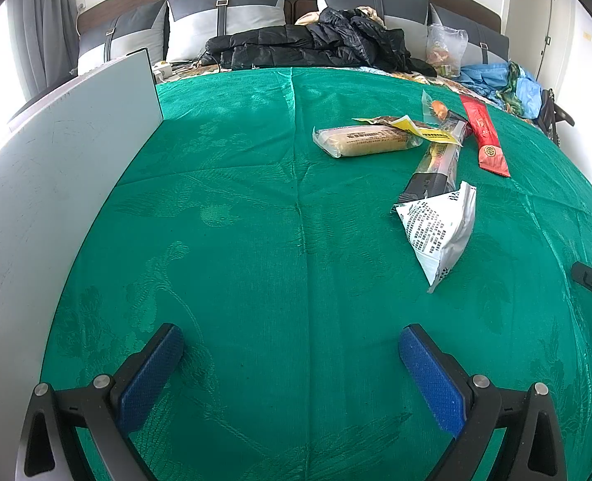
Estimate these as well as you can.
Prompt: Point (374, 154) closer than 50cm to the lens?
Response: Yes.

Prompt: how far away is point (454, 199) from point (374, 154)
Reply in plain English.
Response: I'd say 10.5cm.

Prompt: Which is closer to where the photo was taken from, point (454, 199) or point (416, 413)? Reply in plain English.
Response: Point (416, 413), it seems.

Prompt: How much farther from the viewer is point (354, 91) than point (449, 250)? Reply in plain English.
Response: 20.0cm behind.

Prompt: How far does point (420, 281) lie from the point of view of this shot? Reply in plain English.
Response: Depth: 12.9cm.

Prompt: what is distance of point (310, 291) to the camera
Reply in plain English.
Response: About 12.5cm.

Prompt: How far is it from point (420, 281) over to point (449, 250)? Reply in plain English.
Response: Approximately 2.5cm.

